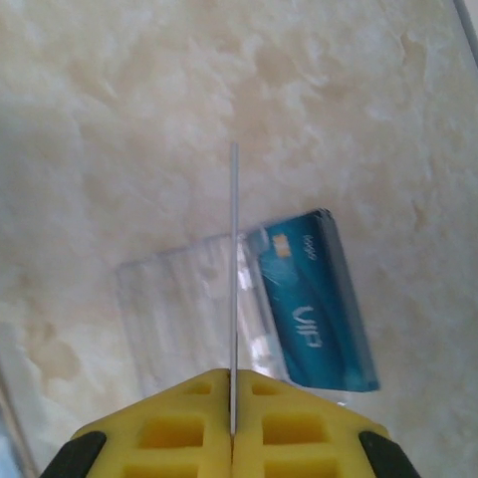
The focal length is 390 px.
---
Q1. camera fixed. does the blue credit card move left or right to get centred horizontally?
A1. Left.

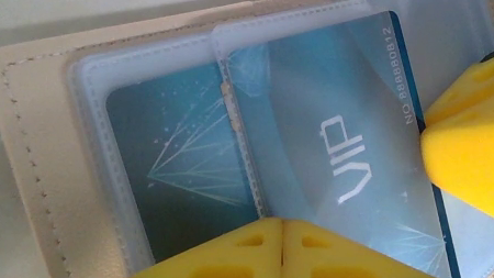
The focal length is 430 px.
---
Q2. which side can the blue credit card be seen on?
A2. Right.

